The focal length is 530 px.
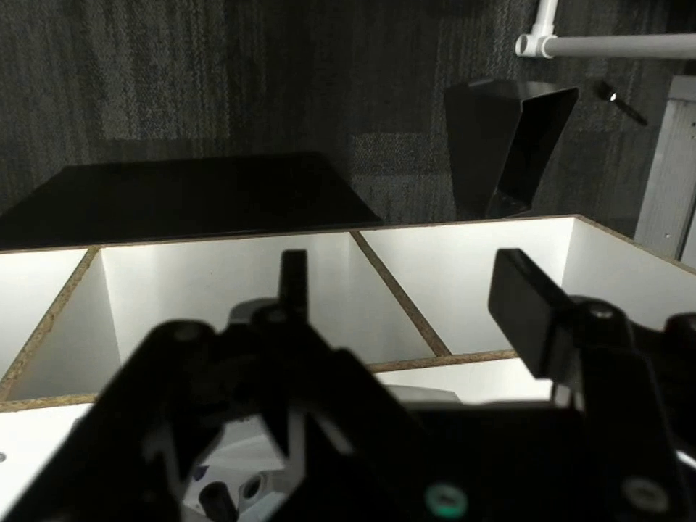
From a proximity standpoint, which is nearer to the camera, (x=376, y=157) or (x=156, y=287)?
(x=156, y=287)

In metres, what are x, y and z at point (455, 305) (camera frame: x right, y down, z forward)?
(0.137, 0.057, 0.688)

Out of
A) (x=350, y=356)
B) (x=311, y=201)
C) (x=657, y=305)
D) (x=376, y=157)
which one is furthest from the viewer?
(x=376, y=157)

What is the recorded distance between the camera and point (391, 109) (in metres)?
1.04

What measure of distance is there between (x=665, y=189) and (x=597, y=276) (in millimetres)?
769

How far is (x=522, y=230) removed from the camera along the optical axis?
67.8 cm

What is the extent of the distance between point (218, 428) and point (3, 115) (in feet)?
3.27

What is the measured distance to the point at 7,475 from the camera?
33.1 centimetres

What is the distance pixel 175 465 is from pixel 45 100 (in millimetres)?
994

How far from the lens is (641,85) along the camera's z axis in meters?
1.19

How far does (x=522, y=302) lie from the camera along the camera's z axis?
149 mm

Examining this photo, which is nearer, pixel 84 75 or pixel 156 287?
pixel 156 287

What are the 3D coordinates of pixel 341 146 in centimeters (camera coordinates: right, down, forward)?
(-1.3, -22.5, 104.6)

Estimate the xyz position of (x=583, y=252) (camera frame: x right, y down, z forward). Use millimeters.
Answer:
(291, -10, 675)

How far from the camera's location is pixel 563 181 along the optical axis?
124.6 cm

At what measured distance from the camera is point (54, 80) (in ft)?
2.91

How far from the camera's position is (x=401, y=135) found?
42.24 inches

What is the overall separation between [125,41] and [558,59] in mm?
815

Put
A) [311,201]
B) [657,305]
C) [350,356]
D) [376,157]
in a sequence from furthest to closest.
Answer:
[376,157] > [311,201] > [657,305] > [350,356]

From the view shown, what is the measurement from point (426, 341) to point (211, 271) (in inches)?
12.33

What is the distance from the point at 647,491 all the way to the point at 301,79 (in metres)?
0.99

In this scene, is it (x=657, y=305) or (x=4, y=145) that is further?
(x=4, y=145)

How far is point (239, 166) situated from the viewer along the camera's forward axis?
0.93 metres
